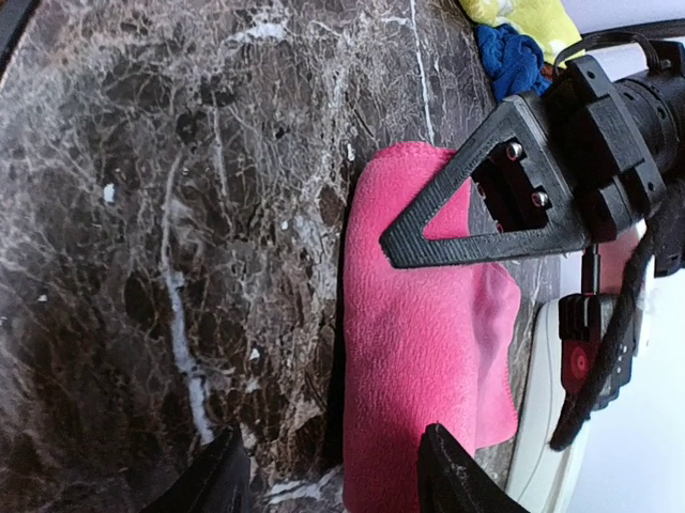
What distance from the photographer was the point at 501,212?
154 millimetres

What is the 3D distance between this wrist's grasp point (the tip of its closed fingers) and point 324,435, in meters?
0.057

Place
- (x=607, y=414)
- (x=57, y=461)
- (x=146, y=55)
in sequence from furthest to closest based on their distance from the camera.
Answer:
(x=607, y=414) > (x=146, y=55) > (x=57, y=461)

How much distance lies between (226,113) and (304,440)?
0.421 feet

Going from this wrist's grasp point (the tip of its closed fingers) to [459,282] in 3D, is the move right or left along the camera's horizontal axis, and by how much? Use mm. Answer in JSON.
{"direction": "right", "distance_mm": 48}

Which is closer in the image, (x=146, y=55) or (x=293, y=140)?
(x=146, y=55)

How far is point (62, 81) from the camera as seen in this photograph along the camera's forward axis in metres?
0.075

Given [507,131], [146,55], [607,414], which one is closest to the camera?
[146,55]

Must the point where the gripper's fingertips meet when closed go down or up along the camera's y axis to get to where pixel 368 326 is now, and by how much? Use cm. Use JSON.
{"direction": "up", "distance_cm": 2.7}

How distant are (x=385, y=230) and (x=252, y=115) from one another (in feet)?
0.212

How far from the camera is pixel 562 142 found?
0.396 feet

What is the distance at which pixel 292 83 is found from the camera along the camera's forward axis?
0.136 metres

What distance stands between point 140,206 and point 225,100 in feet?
0.156

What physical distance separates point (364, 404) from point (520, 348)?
313mm

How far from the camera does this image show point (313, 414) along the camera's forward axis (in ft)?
0.461

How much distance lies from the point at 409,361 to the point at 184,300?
7.6 cm

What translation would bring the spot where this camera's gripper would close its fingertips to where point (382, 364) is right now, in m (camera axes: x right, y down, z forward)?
(0.017, -0.014, 0.030)

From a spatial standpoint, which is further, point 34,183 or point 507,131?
point 507,131

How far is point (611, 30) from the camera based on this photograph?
0.509 meters

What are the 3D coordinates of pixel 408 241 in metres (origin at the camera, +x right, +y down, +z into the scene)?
(0.028, -0.006, 0.132)

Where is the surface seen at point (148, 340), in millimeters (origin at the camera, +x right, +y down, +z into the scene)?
(-53, 24, 95)

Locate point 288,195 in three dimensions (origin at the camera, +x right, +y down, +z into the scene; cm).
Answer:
(-1.6, -2.3, 13.5)

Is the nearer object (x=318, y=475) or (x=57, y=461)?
(x=57, y=461)

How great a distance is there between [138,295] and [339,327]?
0.085m

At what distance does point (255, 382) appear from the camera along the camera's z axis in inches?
4.78

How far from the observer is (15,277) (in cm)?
6.8

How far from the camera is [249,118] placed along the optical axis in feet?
0.400
